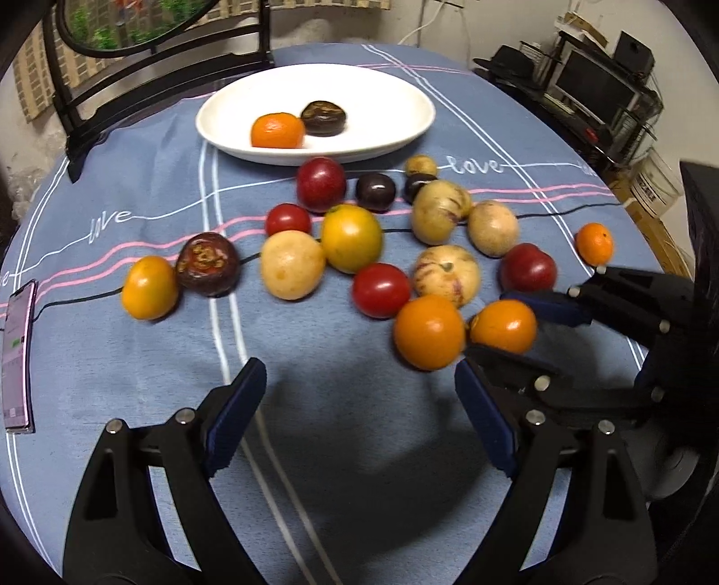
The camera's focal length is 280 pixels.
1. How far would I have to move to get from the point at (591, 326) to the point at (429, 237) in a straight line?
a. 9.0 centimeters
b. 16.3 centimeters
b. 16.3 centimeters
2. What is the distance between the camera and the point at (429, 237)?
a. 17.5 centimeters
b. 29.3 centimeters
a. 17.5 centimeters
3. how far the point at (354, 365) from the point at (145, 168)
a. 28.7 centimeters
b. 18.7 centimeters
a. 28.7 centimeters
